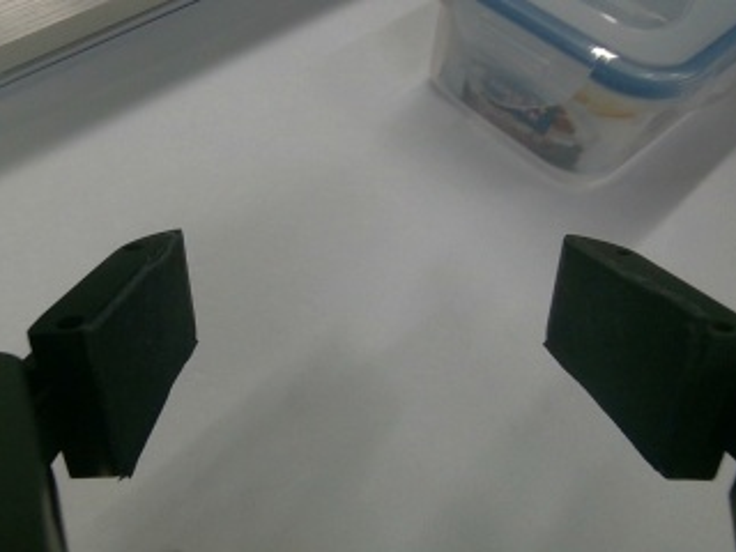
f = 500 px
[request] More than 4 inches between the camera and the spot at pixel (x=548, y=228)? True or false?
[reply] true
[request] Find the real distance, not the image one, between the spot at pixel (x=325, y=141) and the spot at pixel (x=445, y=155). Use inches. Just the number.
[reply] 1.7
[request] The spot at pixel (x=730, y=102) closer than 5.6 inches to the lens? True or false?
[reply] false
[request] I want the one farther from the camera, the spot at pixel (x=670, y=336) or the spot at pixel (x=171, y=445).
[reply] spot at pixel (x=171, y=445)
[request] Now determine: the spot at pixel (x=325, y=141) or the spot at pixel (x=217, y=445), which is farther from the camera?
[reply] spot at pixel (x=325, y=141)
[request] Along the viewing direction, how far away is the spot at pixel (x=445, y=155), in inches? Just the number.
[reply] 7.3
